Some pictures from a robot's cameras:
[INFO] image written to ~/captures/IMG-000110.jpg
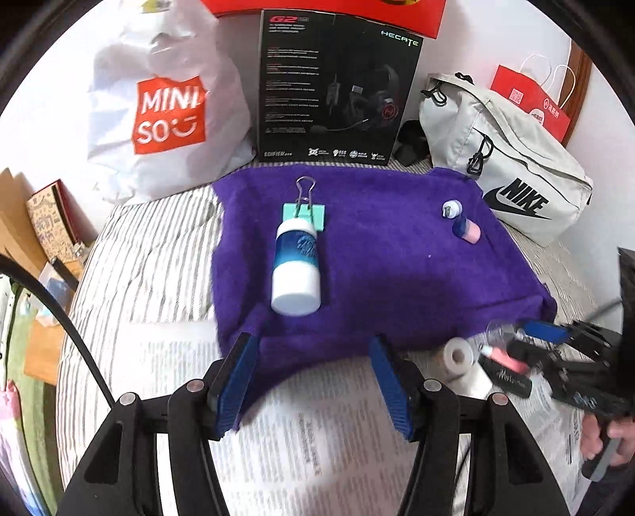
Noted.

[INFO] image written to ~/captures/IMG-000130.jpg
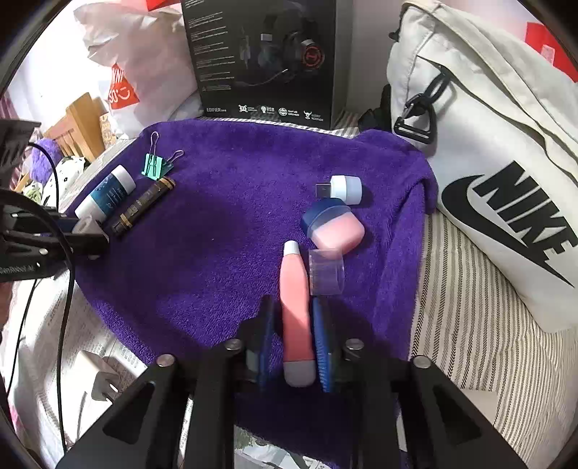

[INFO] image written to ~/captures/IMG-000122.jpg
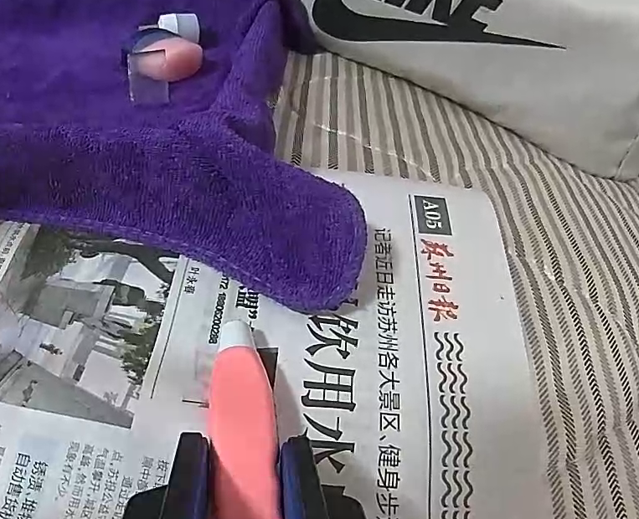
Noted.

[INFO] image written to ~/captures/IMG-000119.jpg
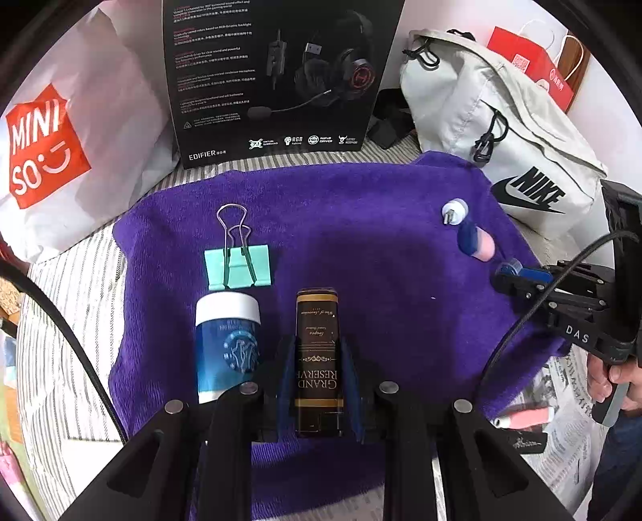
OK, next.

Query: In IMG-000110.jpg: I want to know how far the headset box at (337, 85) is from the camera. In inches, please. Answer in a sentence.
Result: Its depth is about 9.6 inches.
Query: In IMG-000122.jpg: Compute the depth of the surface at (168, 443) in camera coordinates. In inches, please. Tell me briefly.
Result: 4.7 inches.
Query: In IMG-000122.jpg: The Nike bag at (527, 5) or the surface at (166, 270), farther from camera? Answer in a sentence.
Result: The Nike bag at (527, 5) is farther.
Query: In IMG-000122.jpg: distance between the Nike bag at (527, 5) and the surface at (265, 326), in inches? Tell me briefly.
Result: Around 8.4 inches.
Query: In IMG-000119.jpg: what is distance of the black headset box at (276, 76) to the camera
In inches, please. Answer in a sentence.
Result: The black headset box at (276, 76) sits about 6.5 inches away.
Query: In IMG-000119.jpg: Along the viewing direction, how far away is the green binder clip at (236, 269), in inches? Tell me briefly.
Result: Approximately 5.9 inches.
